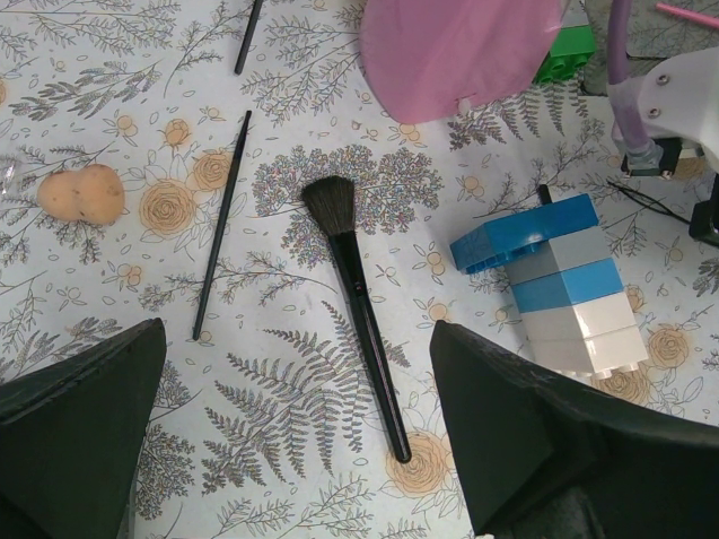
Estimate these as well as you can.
Question: Sliding the thin black pencil at (240, 140) straight sideways out of the frame, which way is the shorter trip, left or right? Return JSON.
Answer: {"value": "left"}

Question: Gust hitting the thin black pencil at (240, 140) on its centre-facing side: would it move left or right in the photo? Return JSON.
Answer: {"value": "left"}

